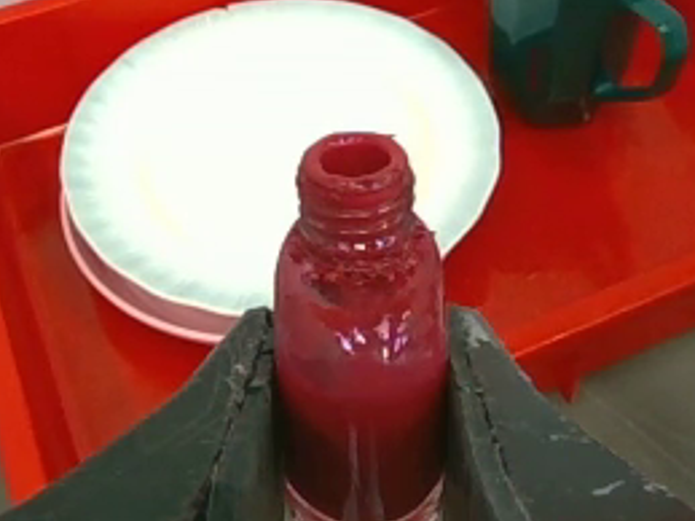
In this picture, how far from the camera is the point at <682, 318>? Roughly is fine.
approximately 46 cm
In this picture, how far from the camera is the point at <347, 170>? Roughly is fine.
approximately 11 cm
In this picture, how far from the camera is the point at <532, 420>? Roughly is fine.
approximately 10 cm
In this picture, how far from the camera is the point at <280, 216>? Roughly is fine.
approximately 50 cm
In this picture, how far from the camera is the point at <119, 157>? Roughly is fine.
approximately 50 cm
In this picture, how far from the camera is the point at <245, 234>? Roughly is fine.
approximately 49 cm
